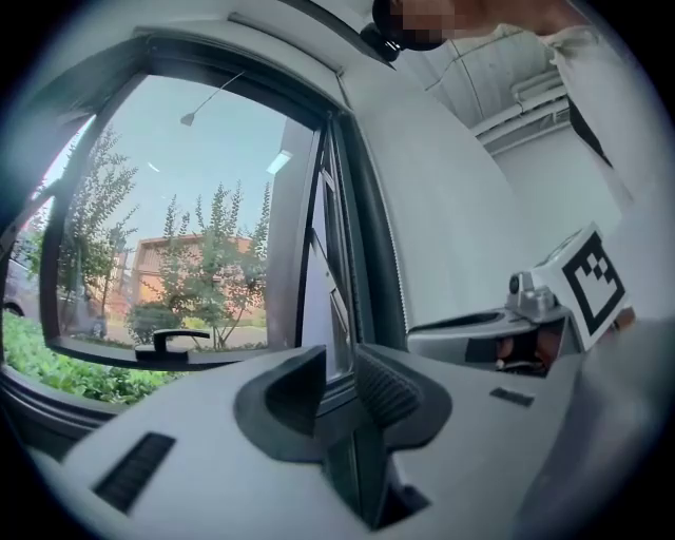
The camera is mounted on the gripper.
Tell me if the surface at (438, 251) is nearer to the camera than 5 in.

nope

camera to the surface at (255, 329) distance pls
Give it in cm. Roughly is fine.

34

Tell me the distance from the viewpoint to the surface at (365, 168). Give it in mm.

342

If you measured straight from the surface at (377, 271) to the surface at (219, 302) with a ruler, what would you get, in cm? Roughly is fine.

34

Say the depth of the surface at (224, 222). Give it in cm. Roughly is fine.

31

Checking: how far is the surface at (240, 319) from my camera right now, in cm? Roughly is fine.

32

